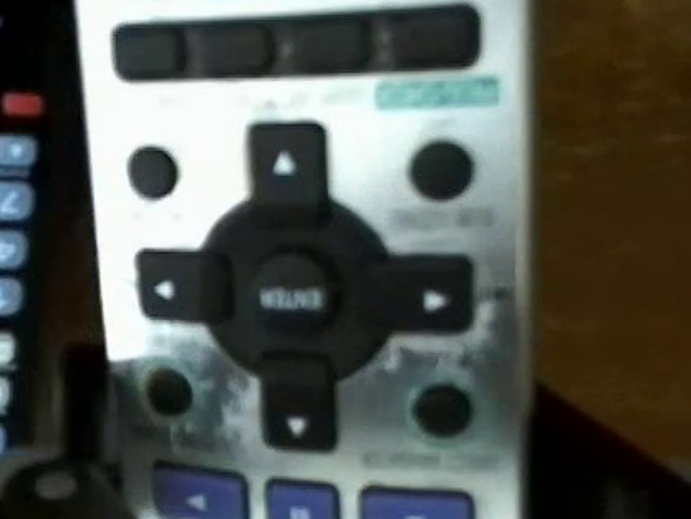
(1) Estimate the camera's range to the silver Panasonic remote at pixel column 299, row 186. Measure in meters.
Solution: I'd estimate 0.140 meters.
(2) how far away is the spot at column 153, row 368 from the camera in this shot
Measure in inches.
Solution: That's 5.9 inches.
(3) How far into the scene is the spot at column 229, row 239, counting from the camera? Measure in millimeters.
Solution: It's 142 millimeters away.
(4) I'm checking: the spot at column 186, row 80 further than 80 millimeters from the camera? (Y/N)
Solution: Y
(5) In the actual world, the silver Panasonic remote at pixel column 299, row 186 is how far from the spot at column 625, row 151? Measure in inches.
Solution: ~5.7 inches
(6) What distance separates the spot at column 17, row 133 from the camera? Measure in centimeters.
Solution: The camera is 19.3 centimeters from the spot at column 17, row 133.
